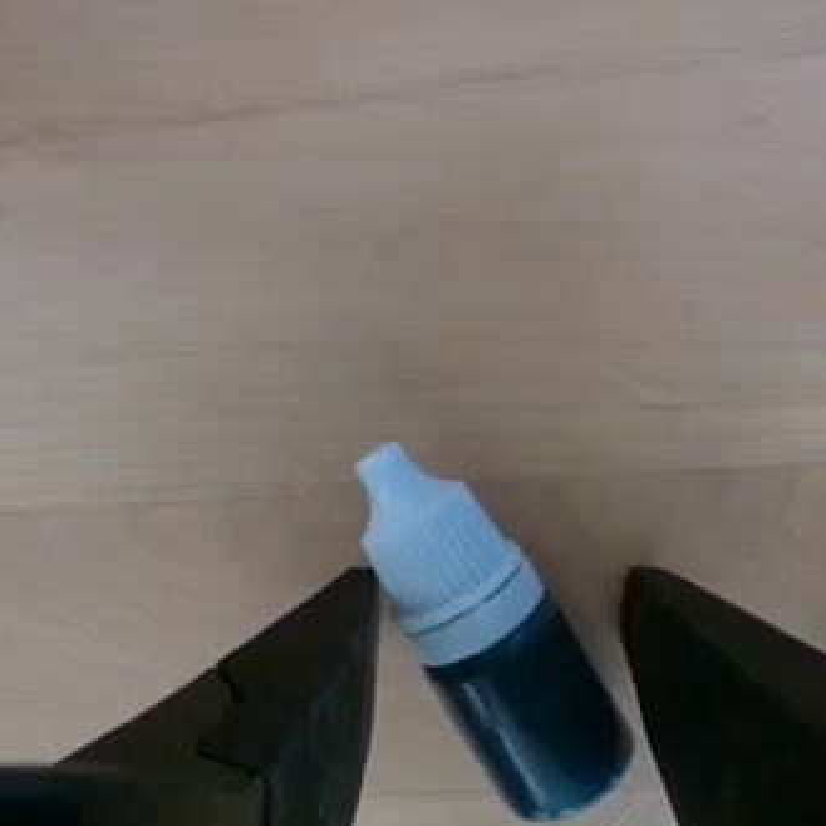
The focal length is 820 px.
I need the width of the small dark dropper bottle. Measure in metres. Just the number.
0.017
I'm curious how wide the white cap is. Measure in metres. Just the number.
0.016
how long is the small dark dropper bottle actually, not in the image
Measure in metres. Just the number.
0.050
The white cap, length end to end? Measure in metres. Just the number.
0.028
